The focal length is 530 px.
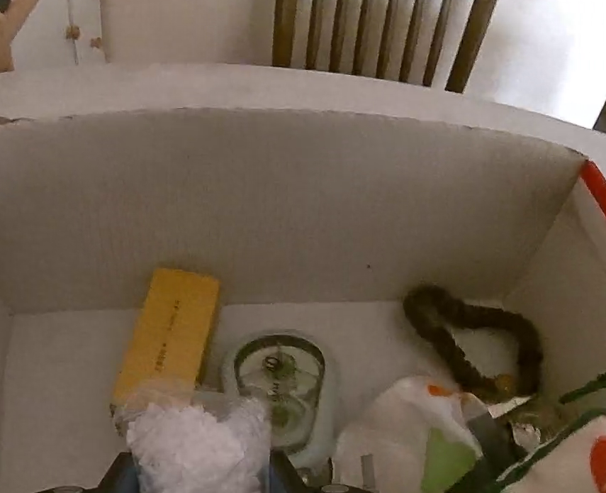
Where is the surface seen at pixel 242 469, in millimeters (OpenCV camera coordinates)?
(-15, 59, 131)

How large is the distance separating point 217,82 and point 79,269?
241mm

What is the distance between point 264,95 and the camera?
406 mm

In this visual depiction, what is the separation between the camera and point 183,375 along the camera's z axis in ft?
0.633

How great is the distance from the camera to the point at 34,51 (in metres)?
0.491

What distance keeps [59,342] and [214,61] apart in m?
0.964

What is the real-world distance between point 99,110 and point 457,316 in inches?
11.15

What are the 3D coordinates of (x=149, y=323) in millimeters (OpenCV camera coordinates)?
(-62, 30, 206)

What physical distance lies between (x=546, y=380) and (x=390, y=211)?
120 mm

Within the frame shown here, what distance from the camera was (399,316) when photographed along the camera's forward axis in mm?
271

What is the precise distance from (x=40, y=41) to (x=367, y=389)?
508mm

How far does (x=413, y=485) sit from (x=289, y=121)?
139 millimetres

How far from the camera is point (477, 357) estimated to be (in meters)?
0.260

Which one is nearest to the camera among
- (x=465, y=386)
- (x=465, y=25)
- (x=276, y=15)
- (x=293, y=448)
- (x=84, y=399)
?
(x=293, y=448)

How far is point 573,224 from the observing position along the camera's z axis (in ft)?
0.766

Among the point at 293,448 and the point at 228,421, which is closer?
the point at 228,421

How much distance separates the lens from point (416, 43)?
104.4cm

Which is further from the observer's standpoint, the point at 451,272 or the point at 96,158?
the point at 451,272

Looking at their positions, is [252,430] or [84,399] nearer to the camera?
[252,430]

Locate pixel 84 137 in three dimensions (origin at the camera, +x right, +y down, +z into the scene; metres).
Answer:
(-0.077, -0.042, 0.180)

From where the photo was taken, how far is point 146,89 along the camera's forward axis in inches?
15.42

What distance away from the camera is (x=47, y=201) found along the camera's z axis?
0.192m

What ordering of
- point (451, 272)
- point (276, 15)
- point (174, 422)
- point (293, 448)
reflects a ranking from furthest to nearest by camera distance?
point (276, 15), point (451, 272), point (293, 448), point (174, 422)
